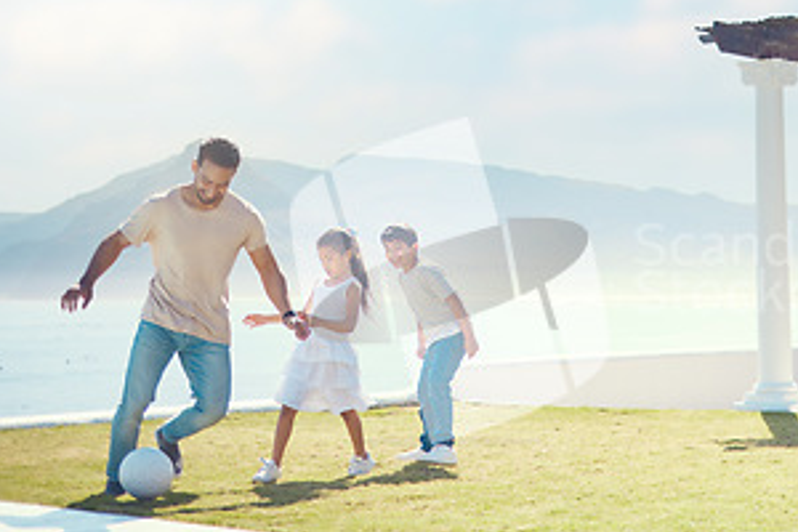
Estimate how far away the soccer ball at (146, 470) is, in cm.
768.4
